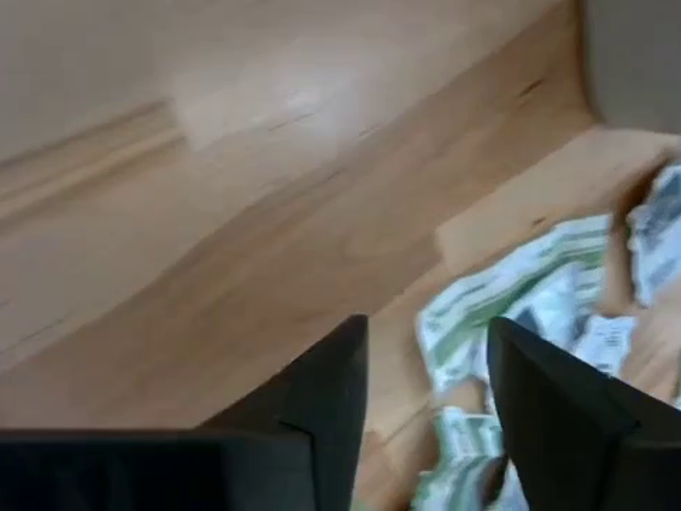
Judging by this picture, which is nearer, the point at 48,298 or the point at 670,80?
the point at 48,298

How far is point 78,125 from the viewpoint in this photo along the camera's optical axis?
0.277ft

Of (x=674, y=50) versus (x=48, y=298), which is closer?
(x=48, y=298)

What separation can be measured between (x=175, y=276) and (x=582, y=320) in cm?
14.5

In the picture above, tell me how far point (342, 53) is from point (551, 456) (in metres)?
0.090

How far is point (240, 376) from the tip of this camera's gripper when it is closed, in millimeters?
45

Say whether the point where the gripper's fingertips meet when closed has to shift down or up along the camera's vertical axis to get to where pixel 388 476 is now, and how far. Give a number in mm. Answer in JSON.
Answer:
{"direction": "down", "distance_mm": 48}

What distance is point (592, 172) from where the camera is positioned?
155 millimetres

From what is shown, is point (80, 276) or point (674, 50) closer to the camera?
point (80, 276)

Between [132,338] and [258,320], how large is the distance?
1.03 inches

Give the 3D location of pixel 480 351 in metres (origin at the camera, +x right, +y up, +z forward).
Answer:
(0.045, -0.031, 0.145)

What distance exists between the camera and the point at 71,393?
0.309 feet

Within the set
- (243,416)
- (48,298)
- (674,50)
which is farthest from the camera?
(674,50)

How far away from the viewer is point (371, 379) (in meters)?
0.129

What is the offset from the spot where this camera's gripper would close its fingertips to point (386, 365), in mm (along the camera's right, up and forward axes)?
(-7, -12, 23)

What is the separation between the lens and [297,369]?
7.6 centimetres

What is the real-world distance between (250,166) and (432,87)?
0.052m

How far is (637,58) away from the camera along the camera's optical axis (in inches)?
4.75

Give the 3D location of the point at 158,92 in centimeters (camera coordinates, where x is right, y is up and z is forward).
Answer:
(-3.4, 3.0, 8.9)

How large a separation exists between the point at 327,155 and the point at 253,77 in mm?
23

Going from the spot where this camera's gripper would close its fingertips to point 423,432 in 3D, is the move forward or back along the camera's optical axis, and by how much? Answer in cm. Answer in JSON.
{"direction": "forward", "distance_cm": 3.5}

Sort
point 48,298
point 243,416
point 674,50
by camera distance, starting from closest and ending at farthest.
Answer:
point 243,416, point 48,298, point 674,50

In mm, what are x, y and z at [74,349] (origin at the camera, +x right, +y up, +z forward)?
(-51, -18, 92)

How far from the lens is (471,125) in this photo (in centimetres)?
12.5

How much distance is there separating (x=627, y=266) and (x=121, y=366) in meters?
0.183

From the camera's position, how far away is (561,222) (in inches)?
6.01

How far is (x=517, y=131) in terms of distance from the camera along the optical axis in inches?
5.26
